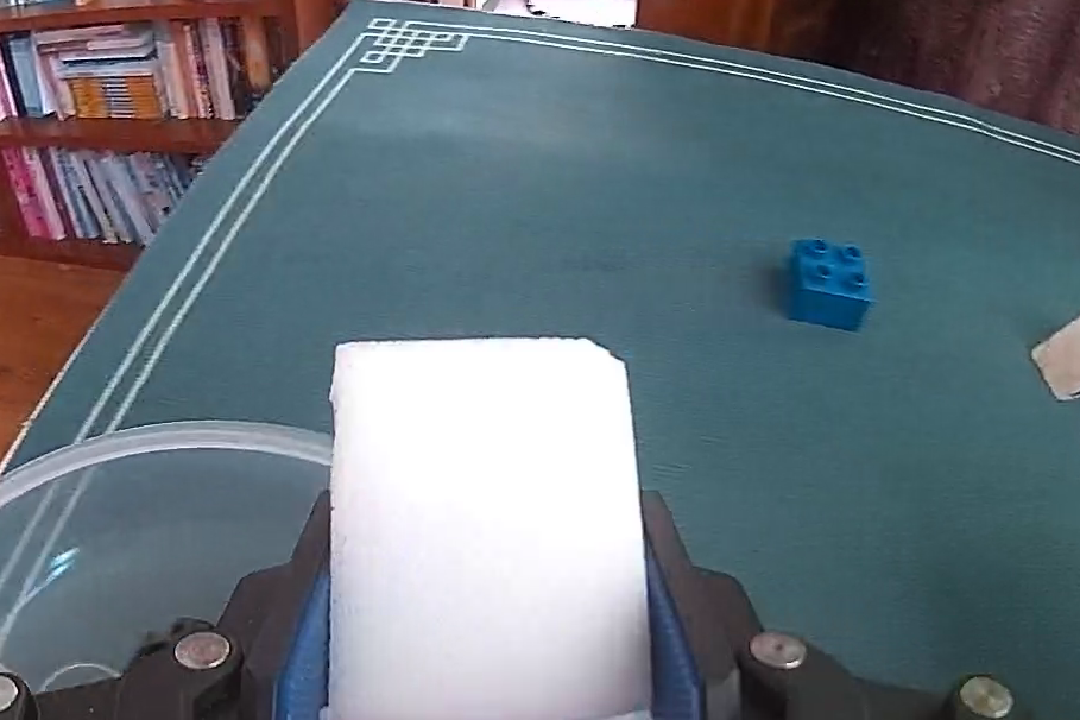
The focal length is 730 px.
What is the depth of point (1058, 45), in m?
0.474
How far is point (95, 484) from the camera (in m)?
0.188
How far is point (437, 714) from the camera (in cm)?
8.4
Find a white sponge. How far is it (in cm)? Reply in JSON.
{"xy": [485, 480], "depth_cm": 10.0}
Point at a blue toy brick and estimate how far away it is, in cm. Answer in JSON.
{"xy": [828, 288], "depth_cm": 27.0}
